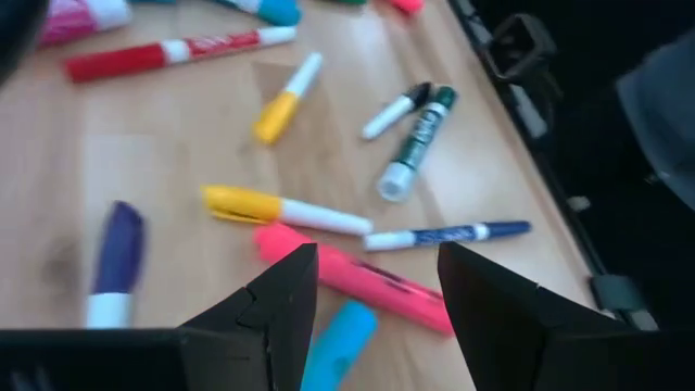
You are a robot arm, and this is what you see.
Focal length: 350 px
<question>Which side of the photo, bottom or top, should a crop start from so that the light-blue marker at 338,348 disappears before the pink highlighter at 369,279?</question>
<answer>bottom</answer>
<question>A caption banner slides in from one edge of the photo. From which edge, top or bottom, must it come to cover the light-blue marker at 338,348 before the pink highlighter at 369,279?</question>
<answer>bottom</answer>
